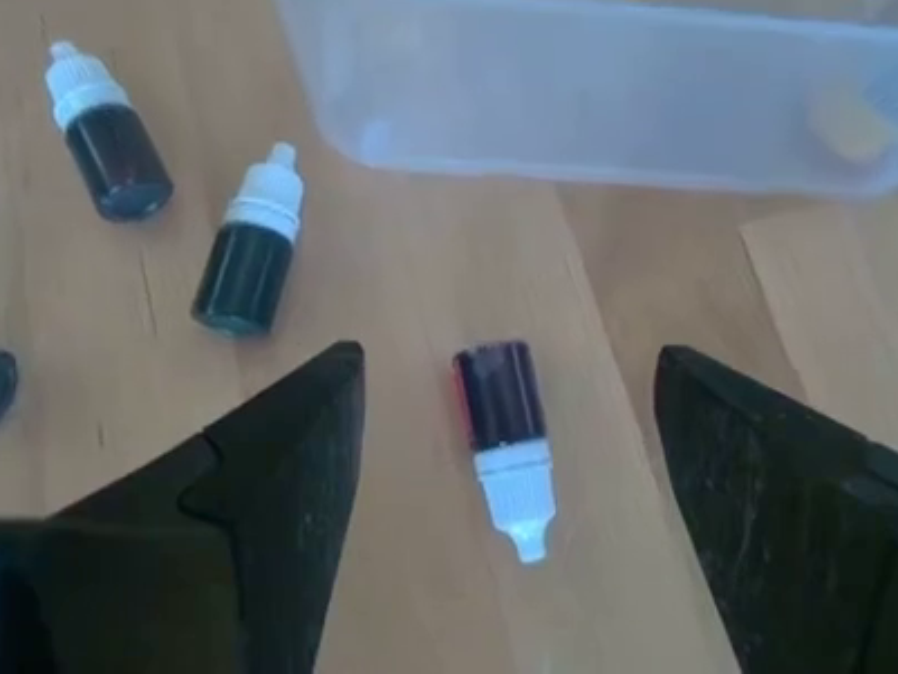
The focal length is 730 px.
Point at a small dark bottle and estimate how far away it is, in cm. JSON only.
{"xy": [110, 144], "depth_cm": 17.3}
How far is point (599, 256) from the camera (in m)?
0.197
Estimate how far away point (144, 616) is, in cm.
4.2
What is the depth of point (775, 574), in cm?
7.7
